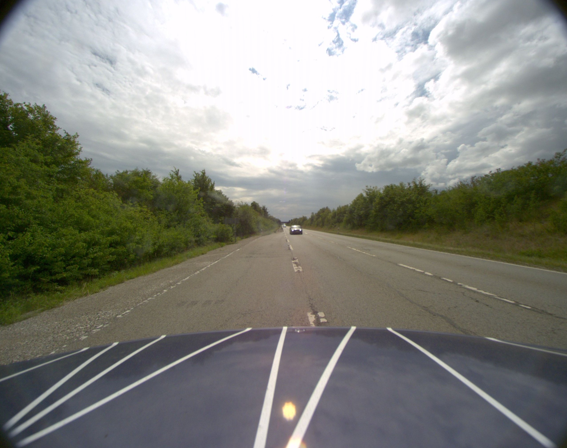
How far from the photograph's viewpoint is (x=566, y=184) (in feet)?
38.2

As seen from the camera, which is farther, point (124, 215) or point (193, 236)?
point (193, 236)

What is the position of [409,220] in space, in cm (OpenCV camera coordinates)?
(1292, -32, 2069)

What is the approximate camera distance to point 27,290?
5149 millimetres

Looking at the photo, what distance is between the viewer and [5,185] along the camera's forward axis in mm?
5625

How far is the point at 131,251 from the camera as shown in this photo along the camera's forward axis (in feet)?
26.5

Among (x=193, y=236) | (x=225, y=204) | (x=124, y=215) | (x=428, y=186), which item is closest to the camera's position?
(x=124, y=215)

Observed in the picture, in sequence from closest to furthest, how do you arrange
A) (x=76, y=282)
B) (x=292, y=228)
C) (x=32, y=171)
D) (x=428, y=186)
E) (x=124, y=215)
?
(x=76, y=282)
(x=32, y=171)
(x=124, y=215)
(x=428, y=186)
(x=292, y=228)

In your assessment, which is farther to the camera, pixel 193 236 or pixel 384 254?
pixel 193 236

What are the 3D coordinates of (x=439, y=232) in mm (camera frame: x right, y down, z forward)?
(12720, 725, 16427)

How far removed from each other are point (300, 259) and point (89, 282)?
25.9 ft

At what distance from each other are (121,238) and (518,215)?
21.8m

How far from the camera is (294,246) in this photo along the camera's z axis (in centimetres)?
1591

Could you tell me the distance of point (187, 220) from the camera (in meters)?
17.2

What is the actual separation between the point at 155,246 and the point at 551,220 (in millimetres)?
19707

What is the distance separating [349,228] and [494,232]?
81.3 ft

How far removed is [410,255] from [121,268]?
13.2 meters

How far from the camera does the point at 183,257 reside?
11.7 metres

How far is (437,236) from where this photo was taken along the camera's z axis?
16.1 metres

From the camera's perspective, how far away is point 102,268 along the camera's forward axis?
700cm

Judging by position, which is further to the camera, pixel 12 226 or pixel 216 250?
pixel 216 250

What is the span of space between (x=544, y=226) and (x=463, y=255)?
474cm

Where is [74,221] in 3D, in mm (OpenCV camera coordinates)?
(-7301, -64, 7138)
